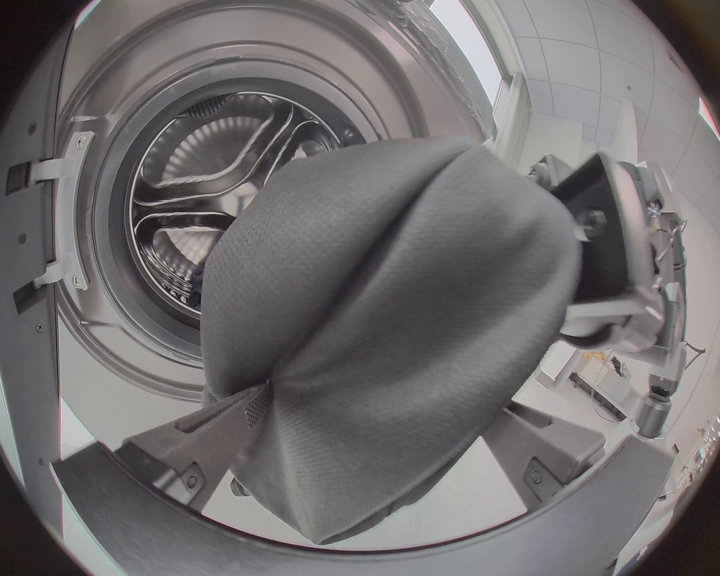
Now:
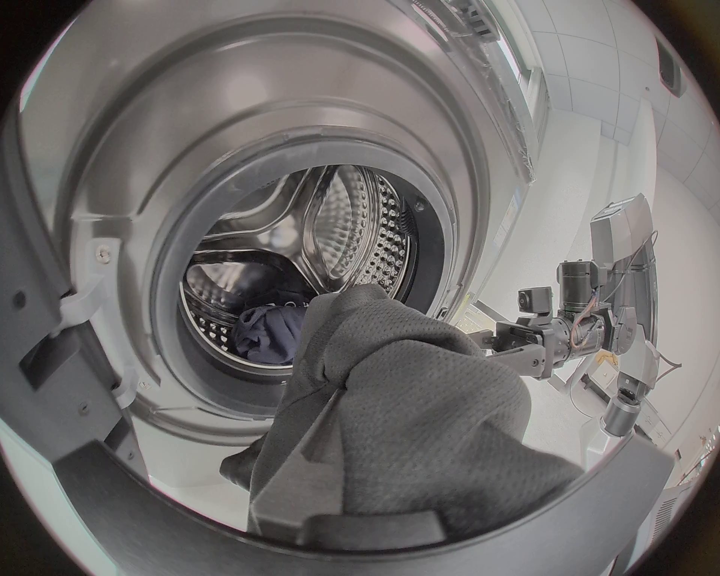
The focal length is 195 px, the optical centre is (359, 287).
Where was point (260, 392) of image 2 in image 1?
[189, 332]
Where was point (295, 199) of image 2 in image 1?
[256, 167]
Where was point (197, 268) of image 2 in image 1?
[164, 234]
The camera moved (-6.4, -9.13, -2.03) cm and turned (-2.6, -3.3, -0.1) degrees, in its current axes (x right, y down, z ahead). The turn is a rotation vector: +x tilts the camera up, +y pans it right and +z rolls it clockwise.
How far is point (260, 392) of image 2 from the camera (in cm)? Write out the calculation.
In image 1: (189, 332)
Lens distortion: too large to triangulate
Depth ≈ 21.7 cm
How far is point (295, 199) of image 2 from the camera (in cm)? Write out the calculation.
In image 1: (256, 167)
Lens distortion: too large to triangulate
Depth ≈ 35.7 cm
